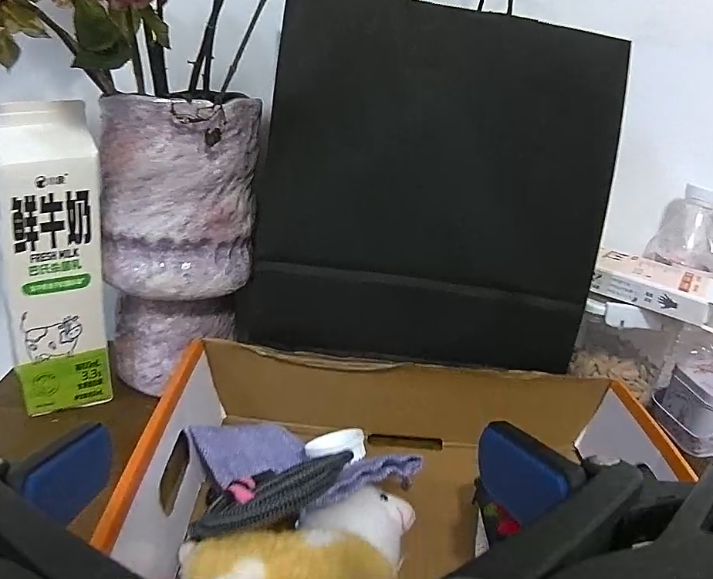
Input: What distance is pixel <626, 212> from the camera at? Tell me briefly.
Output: Around 52.0 cm.
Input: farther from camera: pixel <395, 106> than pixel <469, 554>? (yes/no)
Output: Yes
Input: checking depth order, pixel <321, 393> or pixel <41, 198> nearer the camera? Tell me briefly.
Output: Pixel <41, 198> is closer.
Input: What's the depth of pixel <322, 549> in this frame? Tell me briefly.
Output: It's 24.8 cm away.
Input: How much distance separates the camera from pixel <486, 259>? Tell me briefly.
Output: The depth is 41.2 cm.
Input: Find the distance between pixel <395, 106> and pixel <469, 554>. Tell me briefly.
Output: About 29.6 cm, straight-line.
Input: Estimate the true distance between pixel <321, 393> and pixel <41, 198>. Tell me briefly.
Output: I'd say 24.3 cm.
